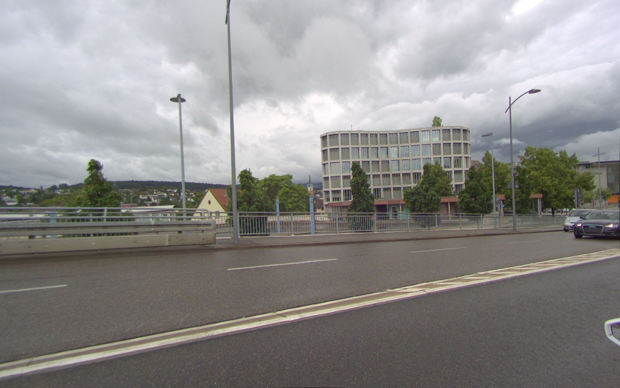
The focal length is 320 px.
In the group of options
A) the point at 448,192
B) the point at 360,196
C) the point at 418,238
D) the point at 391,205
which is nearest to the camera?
the point at 418,238

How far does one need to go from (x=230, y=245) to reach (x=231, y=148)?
127 inches

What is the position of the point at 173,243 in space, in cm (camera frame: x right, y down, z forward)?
(-430, 140, 986)

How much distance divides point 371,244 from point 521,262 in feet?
15.6

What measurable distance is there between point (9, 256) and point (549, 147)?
69319mm

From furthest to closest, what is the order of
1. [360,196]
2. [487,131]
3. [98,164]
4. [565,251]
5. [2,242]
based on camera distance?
[487,131], [360,196], [98,164], [565,251], [2,242]

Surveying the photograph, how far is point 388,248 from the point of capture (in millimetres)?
10607

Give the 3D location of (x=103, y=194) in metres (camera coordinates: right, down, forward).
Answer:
(-7.40, -0.07, 11.28)

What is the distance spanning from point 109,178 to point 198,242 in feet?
14.8

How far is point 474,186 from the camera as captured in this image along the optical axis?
2316 cm

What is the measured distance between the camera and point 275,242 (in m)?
11.4

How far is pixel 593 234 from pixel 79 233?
2333cm

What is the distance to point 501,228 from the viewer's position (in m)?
20.1

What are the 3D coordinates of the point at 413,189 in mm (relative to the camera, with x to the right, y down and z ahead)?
(6396, -397, 20093)

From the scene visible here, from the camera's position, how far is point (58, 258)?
8118mm

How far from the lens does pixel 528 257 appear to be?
343 inches

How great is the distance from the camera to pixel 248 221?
44.7 feet

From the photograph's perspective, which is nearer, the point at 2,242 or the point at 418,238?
the point at 2,242

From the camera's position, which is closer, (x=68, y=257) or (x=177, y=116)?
(x=68, y=257)

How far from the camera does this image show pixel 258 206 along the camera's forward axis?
14.2 meters

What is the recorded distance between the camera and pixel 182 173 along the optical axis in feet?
44.2

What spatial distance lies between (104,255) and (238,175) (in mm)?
6601

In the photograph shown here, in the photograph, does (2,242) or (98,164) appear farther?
(98,164)
